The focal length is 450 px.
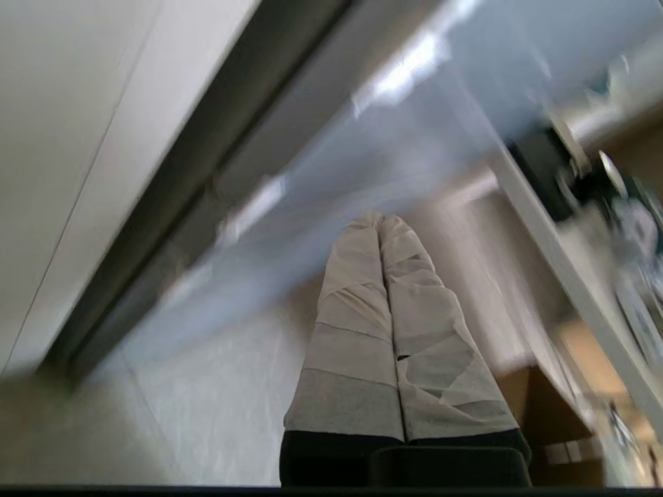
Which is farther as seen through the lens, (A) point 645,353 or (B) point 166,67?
(A) point 645,353

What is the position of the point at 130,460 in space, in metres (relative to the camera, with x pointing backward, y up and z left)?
(-1.015, -0.471, 0.447)

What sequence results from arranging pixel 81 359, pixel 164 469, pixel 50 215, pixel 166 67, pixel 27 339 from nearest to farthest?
1. pixel 166 67
2. pixel 50 215
3. pixel 27 339
4. pixel 81 359
5. pixel 164 469

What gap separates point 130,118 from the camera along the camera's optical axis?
377 mm

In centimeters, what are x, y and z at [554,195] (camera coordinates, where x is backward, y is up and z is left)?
(-92.2, 10.9, -44.8)

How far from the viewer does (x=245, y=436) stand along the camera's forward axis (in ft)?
3.91

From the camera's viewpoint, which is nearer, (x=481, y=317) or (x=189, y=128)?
(x=189, y=128)

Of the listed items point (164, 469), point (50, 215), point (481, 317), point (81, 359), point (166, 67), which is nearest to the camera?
point (166, 67)

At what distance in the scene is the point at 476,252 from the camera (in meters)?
2.32

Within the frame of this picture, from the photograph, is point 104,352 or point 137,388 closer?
point 104,352

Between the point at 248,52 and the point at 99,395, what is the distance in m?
0.94

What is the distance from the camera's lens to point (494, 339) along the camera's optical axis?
2070mm

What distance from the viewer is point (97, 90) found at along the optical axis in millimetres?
328

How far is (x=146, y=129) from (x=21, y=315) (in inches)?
13.84

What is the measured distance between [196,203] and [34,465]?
79.2cm

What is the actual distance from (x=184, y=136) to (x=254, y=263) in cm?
28.8

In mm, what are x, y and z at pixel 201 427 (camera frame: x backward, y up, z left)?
(-1135, -444, 326)

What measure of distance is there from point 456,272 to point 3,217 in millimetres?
1953

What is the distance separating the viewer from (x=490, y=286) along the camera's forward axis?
2.26 metres

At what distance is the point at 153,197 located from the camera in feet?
1.68

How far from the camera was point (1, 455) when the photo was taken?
89.0cm

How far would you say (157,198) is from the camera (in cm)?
50.7

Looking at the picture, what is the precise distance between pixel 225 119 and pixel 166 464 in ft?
3.06
